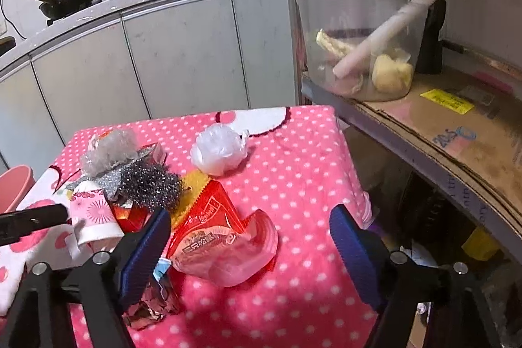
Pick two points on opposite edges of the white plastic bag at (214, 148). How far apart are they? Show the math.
Physical size ≈ 6.1 cm
Opposite edges: (195, 143), (245, 157)
Size in the image = √((245 − 195)² + (157 − 143)²) = 52 px
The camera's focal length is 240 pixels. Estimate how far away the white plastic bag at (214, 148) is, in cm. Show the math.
Depth = focal length × physical size ÷ size in the image = 240 × 6.1 ÷ 52 = 28.2 cm
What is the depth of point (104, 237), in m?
0.184
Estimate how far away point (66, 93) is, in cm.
68.9
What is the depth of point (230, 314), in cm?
15.0
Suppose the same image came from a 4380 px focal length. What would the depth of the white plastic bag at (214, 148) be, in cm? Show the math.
Depth = focal length × physical size ÷ size in the image = 4380 × 6.1 ÷ 52 = 513.8 cm
